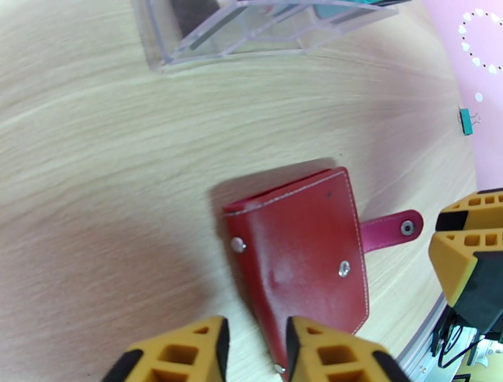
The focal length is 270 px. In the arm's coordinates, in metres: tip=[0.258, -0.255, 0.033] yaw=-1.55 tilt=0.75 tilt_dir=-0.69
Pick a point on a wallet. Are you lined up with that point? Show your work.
Wallet: pixel (301, 242)
Going straight down, the gripper lands at: (227, 305)
Error right in the picture ≈ 0.030 m
Error up in the picture ≈ 0.029 m
Picture right, in the arm's axes = (cos(yaw), sin(yaw)) = (cos(-1.55), sin(-1.55)) = (0.021, -1.000)
Picture up, in the arm's axes = (-sin(yaw), cos(yaw)) = (1.000, 0.021)
Move = error right × picture right + error up × picture up = 0.030 × (0.021, -1.000) + 0.029 × (1.000, 0.021) = (0.030, -0.029) m
New position = tip + move = (0.258, -0.255) + (0.030, -0.029) = (0.288, -0.284) m
Length of the move = √(0.030² + (-0.029)²) = 0.042 m
Lined up (within 0.02 m)? 0.042 ≥ 0.02, so no
